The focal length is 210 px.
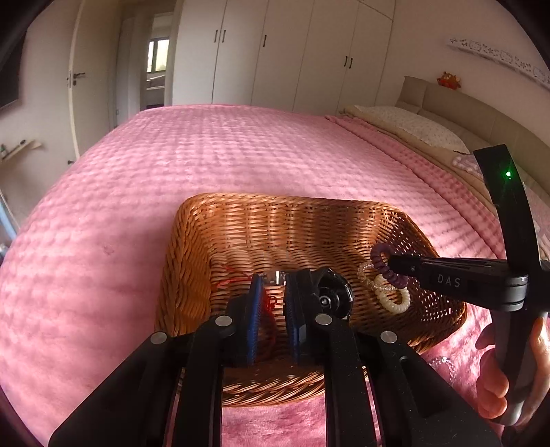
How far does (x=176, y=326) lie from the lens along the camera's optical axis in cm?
11.1

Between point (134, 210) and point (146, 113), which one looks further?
point (146, 113)

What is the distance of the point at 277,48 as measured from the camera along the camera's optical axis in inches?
53.55

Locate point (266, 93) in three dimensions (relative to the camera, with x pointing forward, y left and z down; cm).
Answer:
(163.5, 7.8, -121.4)

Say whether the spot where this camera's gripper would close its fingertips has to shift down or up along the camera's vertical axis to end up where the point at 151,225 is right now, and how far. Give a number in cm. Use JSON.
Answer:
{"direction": "up", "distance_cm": 3.7}

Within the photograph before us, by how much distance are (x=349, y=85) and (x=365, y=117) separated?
97.0cm

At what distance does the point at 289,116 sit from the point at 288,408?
1115 mm

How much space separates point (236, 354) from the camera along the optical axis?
6.3 cm

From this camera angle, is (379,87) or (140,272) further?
(379,87)

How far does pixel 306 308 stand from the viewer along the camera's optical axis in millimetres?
85

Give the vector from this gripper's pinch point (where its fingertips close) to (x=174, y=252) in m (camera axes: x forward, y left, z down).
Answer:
(0.019, 0.077, -0.015)

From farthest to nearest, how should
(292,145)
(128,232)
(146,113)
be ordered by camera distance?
(146,113) > (292,145) > (128,232)

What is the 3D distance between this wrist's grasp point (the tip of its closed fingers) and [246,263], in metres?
0.092

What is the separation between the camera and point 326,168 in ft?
1.575

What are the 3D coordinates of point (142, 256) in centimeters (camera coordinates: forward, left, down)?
(20.2, 14.8, 3.3)

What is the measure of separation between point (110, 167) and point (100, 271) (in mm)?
299

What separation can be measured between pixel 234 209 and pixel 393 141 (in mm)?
1029

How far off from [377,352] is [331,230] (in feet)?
0.679

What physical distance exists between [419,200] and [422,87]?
4.845ft

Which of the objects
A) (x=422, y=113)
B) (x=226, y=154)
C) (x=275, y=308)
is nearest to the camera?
(x=275, y=308)

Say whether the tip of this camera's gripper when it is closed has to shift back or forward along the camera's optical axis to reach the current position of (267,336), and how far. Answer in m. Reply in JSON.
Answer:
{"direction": "forward", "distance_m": 0.028}

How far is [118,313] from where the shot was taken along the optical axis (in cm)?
14.6

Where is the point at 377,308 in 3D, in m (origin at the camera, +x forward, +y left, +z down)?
(0.196, -0.110, 0.087)

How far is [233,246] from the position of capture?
23.4 centimetres

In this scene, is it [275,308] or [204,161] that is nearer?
[275,308]

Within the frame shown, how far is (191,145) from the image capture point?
0.469m

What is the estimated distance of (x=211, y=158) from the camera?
420mm
